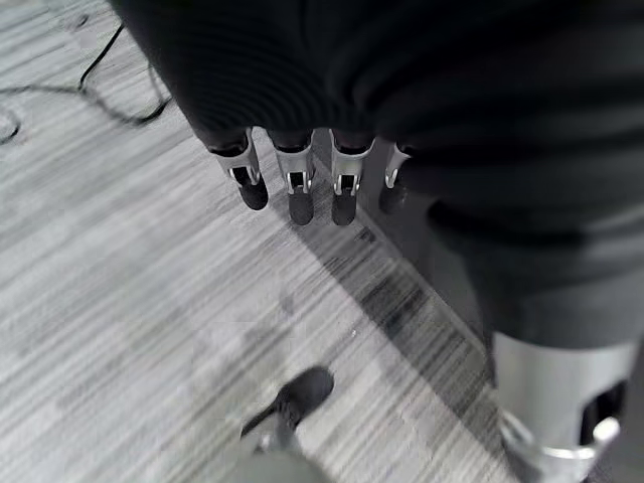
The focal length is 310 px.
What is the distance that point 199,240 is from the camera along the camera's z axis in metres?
0.59

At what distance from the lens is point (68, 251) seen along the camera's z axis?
537 mm

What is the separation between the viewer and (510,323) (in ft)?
0.24

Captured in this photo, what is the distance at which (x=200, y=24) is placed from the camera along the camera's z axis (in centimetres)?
5.6

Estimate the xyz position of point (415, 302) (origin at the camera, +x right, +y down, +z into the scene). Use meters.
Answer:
(0.184, 0.089, 0.673)

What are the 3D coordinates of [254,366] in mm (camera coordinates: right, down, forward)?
(-136, 190, 564)

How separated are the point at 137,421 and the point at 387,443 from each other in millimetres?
437

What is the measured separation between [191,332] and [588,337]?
0.58m

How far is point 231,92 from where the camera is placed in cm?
7.3

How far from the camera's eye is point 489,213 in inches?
2.40

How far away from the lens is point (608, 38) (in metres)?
0.04

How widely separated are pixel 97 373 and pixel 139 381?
6.5cm

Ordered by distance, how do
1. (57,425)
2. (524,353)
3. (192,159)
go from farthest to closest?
(192,159)
(57,425)
(524,353)

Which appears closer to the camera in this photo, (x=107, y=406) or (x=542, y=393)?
(x=542, y=393)

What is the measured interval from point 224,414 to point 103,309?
27.1cm

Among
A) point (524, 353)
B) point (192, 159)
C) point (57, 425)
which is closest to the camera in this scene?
point (524, 353)

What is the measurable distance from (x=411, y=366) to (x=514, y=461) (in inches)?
22.49

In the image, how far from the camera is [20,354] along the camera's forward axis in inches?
18.98

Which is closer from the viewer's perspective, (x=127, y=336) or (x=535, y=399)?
(x=535, y=399)

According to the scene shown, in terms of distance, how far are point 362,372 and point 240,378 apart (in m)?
0.23

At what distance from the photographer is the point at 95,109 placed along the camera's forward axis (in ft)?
1.97

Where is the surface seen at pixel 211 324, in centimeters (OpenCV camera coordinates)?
(-21.2, 11.4, 56.4)
